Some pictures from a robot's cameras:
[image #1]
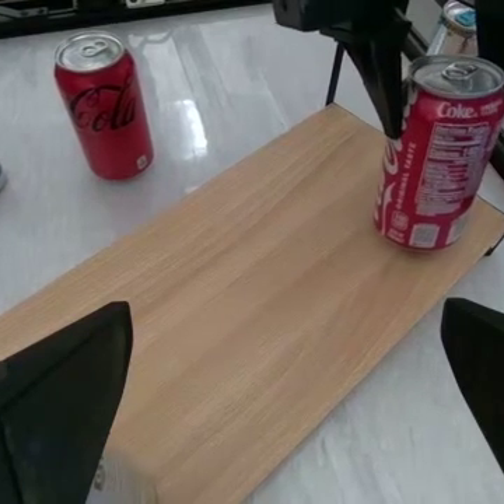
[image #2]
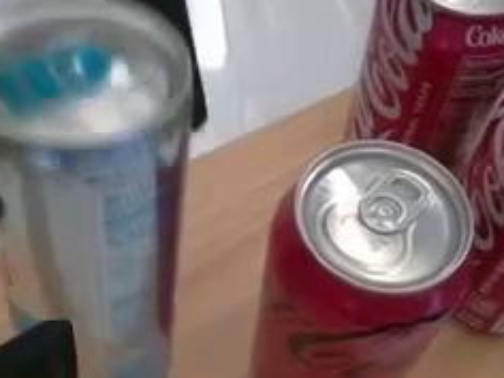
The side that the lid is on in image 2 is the right.
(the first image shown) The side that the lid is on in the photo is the left.
